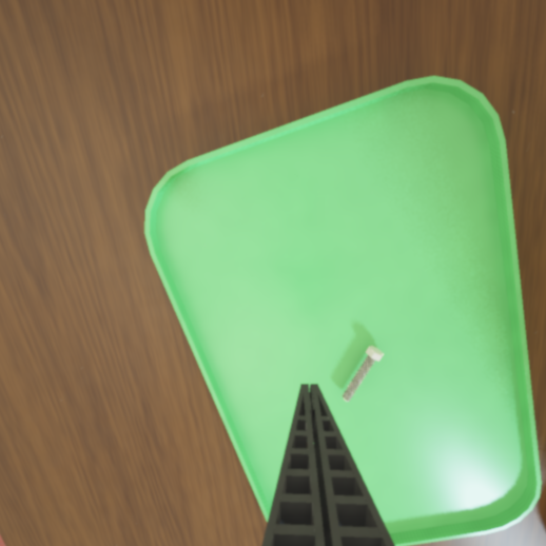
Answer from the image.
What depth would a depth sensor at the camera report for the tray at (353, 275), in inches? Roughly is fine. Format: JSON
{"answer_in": 7}
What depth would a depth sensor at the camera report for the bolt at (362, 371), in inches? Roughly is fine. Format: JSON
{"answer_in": 7}
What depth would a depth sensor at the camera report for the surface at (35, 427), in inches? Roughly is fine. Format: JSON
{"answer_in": 9}
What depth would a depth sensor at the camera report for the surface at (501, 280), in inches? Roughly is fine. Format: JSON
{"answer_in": 6}
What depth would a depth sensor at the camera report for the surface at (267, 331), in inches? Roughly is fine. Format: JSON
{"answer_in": 7}
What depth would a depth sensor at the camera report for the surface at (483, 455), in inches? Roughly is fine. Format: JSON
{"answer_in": 8}
